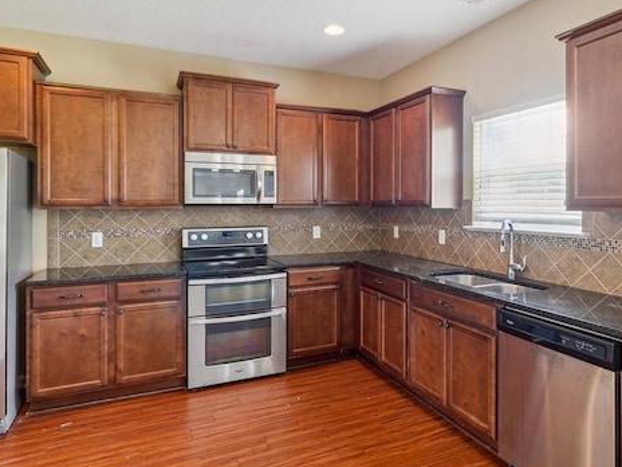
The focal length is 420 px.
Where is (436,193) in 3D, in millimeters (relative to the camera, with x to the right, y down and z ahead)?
(1027, -320, 3419)

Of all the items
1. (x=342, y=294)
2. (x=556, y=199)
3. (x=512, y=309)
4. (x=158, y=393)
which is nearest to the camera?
(x=512, y=309)

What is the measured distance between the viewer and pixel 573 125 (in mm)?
2242

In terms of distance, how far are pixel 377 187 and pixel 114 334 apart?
2654 millimetres

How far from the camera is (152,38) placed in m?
3.65

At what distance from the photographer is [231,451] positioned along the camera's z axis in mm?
2501

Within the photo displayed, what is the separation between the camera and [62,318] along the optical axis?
10.0 feet

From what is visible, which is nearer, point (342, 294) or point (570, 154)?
point (570, 154)

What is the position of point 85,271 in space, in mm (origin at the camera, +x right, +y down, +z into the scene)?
(-1798, 309, 3411)

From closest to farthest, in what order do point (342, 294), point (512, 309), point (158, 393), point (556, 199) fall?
point (512, 309) < point (556, 199) < point (158, 393) < point (342, 294)

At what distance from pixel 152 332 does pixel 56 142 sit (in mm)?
1612

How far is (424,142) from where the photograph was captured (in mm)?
3453

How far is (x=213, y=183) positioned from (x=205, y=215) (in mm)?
449

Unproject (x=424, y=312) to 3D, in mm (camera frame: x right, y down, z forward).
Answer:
(816, 565, 2974)

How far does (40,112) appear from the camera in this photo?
3250 millimetres

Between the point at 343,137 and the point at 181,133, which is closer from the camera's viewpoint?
the point at 181,133

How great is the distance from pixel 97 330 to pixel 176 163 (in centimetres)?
147

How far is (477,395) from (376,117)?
2.76 meters

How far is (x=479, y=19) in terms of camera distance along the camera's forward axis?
3.20 metres

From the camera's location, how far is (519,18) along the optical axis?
2.99 meters

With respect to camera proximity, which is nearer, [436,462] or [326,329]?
[436,462]

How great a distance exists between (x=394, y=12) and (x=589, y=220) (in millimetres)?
1967

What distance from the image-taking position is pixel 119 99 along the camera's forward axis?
11.4ft
